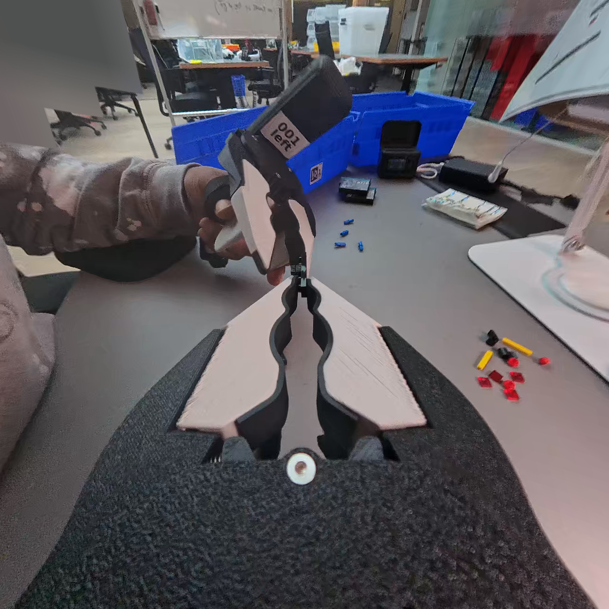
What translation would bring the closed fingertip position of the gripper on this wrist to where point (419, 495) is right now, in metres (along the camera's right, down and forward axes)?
(0.021, 0.050, -0.105)

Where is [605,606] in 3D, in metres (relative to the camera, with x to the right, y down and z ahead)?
(0.153, 0.153, 0.130)

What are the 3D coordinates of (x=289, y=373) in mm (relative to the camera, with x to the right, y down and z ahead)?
(-13, 60, 222)

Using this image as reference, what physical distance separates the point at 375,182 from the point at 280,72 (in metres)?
3.088

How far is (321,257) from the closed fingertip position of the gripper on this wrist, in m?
0.197

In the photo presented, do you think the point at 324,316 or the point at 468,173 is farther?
the point at 468,173

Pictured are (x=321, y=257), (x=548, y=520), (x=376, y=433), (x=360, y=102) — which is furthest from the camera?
(x=360, y=102)

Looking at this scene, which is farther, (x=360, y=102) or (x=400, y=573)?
(x=360, y=102)

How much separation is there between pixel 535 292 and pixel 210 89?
3.558 meters

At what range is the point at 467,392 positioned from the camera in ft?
0.687

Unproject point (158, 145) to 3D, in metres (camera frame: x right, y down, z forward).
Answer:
(-1.804, -1.964, 3.155)

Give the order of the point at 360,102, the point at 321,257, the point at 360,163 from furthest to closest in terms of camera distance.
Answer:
the point at 360,102
the point at 360,163
the point at 321,257

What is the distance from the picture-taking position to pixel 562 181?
231.3 centimetres

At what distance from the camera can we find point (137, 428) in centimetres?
6.3

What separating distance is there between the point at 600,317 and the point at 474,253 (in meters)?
0.135

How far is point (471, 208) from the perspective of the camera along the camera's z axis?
1.369 feet

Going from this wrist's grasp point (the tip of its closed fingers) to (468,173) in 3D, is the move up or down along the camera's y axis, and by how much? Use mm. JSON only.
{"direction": "up", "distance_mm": 235}

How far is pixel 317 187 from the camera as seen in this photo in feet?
1.652

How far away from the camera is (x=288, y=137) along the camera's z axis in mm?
242

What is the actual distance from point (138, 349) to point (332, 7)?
18.893 feet

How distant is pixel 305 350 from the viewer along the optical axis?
23.8 centimetres

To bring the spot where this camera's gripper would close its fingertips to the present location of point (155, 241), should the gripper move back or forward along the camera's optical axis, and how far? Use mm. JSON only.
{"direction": "forward", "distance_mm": 182}

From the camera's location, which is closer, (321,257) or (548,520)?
(548,520)

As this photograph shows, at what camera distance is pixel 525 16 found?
320.1cm

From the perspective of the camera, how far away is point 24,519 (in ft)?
0.503

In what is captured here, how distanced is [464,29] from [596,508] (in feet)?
20.582

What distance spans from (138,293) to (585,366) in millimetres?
449
